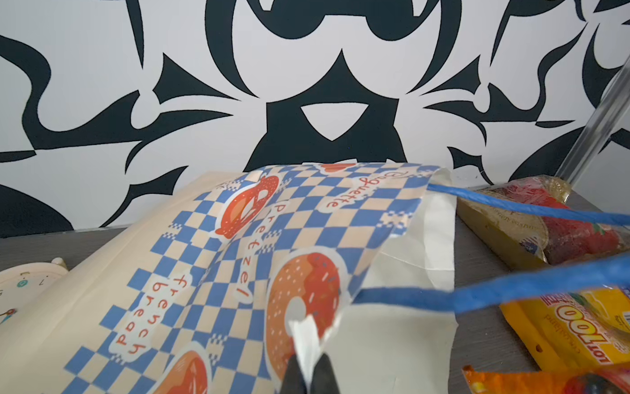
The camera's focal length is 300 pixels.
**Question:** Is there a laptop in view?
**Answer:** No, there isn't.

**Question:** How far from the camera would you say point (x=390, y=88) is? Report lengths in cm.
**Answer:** The camera is separated from point (x=390, y=88) by 51.2 centimetres.

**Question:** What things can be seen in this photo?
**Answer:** A printed paper bag with blue handles, some colourful food-style packets, part of a round cream item, and a wall with a black-and-white animal face design.

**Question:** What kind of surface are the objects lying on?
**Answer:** A grey surface

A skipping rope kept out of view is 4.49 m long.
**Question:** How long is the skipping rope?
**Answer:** The skipping rope is 4.49 m long.

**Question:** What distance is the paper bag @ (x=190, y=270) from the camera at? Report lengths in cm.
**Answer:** The camera sees the paper bag @ (x=190, y=270) at a depth of 19.9 centimetres.

